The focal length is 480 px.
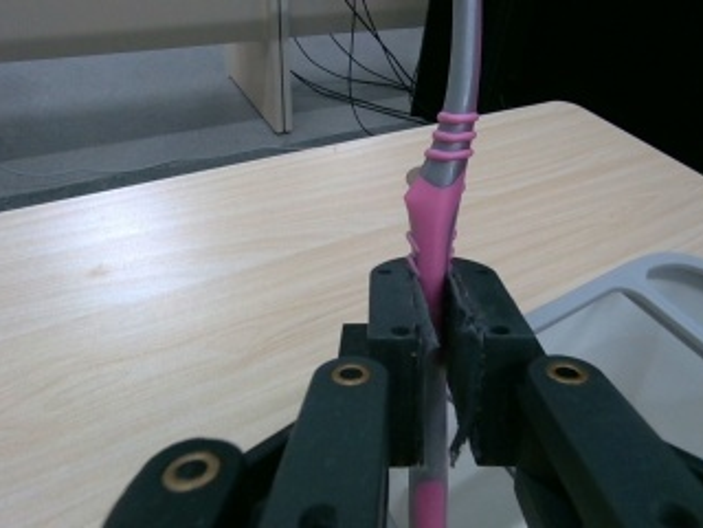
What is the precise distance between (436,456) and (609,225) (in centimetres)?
34.7

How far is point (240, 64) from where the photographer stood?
1.908 metres

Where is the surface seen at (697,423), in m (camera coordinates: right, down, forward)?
(0.124, 0.057, 0.160)

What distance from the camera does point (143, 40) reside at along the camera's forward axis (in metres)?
1.393

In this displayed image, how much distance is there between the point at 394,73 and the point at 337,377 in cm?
220.4

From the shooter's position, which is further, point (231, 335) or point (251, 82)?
point (251, 82)

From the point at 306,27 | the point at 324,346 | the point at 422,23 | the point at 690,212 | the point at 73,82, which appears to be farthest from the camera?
the point at 73,82

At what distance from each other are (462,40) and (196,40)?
5.158ft

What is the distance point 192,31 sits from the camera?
4.702ft

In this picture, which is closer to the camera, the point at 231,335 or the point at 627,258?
the point at 231,335

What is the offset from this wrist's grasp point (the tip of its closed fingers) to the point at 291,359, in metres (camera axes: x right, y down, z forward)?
(-0.051, 0.044, 0.148)

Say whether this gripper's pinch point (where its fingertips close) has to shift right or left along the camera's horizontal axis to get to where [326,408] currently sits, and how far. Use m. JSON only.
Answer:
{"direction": "left", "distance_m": 0.022}

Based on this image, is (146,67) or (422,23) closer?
(422,23)

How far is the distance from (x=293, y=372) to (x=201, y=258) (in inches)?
4.23

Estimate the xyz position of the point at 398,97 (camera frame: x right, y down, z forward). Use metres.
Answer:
(0.203, -0.702, 2.008)

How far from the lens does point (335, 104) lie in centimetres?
195.9

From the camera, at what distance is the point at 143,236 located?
326 millimetres

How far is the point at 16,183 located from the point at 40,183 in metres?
0.061

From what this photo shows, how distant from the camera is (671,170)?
1.466 feet

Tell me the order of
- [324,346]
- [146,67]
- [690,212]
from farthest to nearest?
1. [146,67]
2. [690,212]
3. [324,346]

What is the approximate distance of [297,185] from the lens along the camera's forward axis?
38.2cm

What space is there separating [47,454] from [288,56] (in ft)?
5.232

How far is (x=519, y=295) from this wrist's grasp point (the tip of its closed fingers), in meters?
0.215

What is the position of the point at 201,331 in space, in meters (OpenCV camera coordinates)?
(-0.083, 0.037, 0.272)

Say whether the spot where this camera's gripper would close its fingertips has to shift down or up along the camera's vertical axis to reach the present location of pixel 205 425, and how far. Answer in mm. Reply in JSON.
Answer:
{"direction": "down", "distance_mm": 68}

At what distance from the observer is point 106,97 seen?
1.880m

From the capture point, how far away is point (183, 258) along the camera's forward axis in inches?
12.33
